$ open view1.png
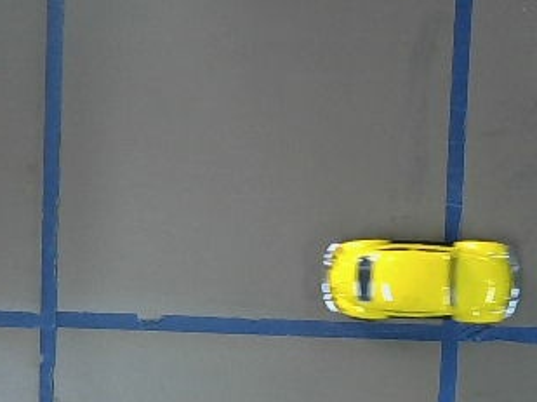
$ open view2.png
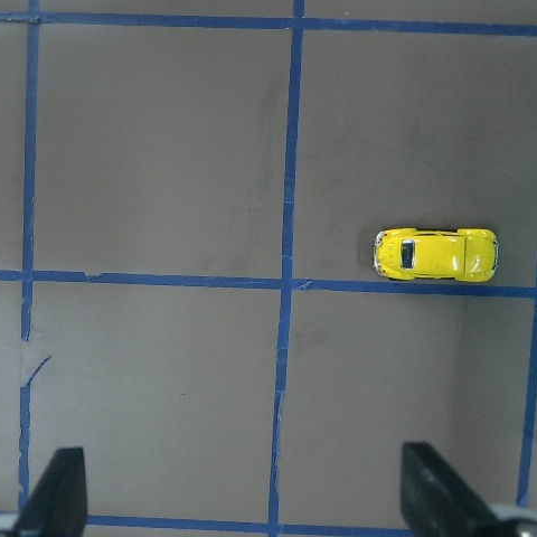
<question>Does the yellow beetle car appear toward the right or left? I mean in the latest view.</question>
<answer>Right.</answer>
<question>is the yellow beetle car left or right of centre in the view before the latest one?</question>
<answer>Right.</answer>
